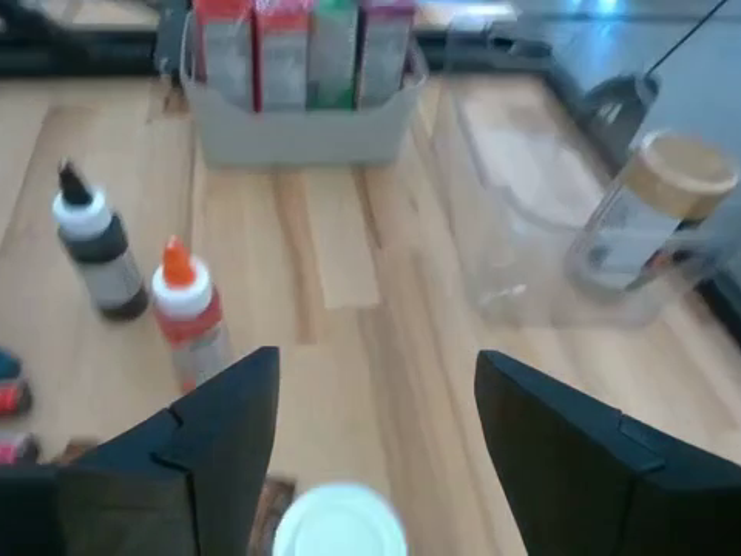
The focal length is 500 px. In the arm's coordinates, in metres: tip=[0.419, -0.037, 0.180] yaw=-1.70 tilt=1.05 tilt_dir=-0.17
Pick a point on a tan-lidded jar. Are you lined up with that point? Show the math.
Tan-lidded jar: pixel (646, 209)
Where the gripper would land if lowered straight down: (354, 491)
Error right in the image ≈ 0.184 m
Error up in the image ≈ 0.174 m
Image right, in the arm's axes = (cos(yaw), sin(yaw)) = (cos(-1.70), sin(-1.70)) = (-0.129, -0.992)
Image up, in the arm's axes = (-sin(yaw), cos(yaw)) = (0.992, -0.129)
Move = error right × image right + error up × image up = 0.184 × (-0.129, -0.992) + 0.174 × (0.992, -0.129) = (0.149, -0.205) m
Goal = tip + move = (0.419, -0.037) + (0.149, -0.205) = (0.568, -0.242) m
Length of the move = √(0.149² + (-0.205)²) = 0.253 m
Lined up (within 0.02 m)? 0.253 ≥ 0.02, so no
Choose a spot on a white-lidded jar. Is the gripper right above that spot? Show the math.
White-lidded jar: pixel (340, 522)
Where the gripper would land if lowered straight down: (354, 491)
Error right in the image ≈ -0.005 m
Error up in the image ≈ -0.011 m
Image right, in the arm's axes = (cos(yaw), sin(yaw)) = (cos(-1.70), sin(-1.70)) = (-0.129, -0.992)
Image up, in the arm's axes = (-sin(yaw), cos(yaw)) = (0.992, -0.129)
Move = error right × image right + error up × image up = -0.005 × (-0.129, -0.992) + (-0.011) × (0.992, -0.129) = (-0.010, 0.006) m
Goal = tip + move = (0.419, -0.037) + (-0.010, 0.006) = (0.409, -0.031) m
Length of the move = √((-0.010)² + 0.006²) = 0.012 m
Lined up (within 0.02 m)? 0.012 < 0.02, so yes
